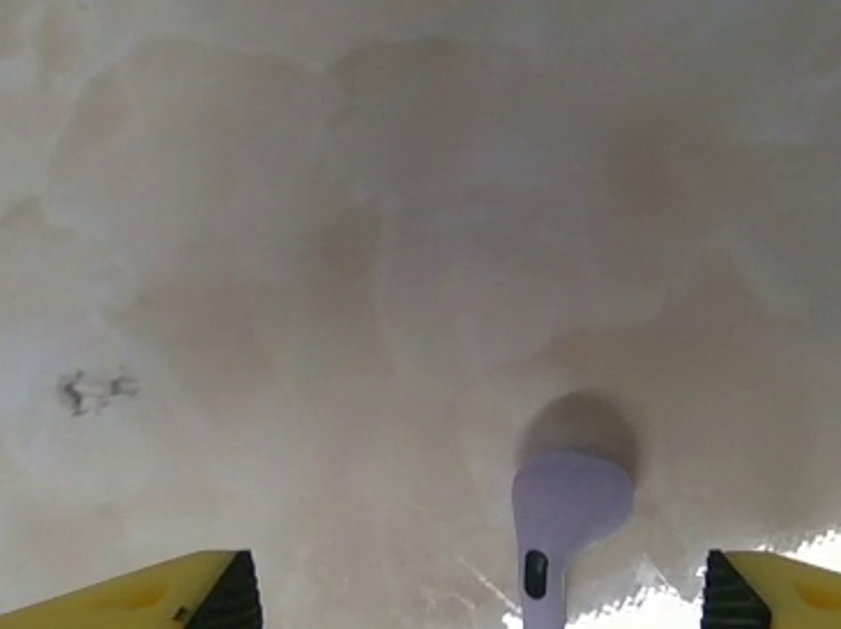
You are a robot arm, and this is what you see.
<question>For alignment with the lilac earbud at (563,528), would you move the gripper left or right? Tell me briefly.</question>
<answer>In this image, the lilac earbud at (563,528) sits on the gripper's right.</answer>
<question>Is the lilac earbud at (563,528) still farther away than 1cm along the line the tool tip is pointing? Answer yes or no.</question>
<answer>yes</answer>
